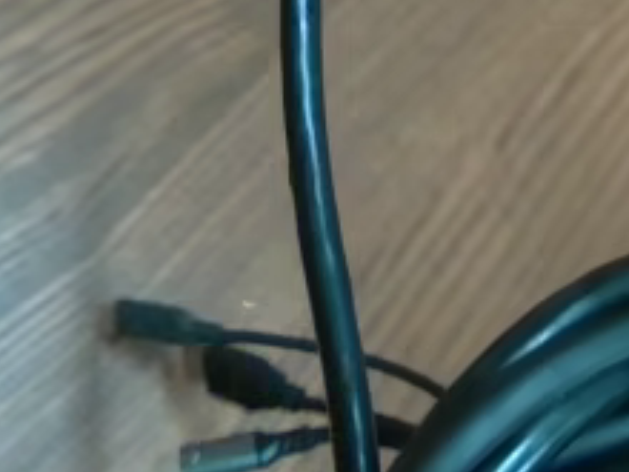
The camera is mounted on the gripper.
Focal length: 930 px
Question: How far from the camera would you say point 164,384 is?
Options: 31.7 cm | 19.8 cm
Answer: 31.7 cm

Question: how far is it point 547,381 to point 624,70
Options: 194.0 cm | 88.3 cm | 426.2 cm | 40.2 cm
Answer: 40.2 cm

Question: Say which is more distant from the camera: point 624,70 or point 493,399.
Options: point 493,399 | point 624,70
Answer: point 624,70

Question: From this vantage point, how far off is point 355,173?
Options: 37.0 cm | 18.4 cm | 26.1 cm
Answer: 37.0 cm

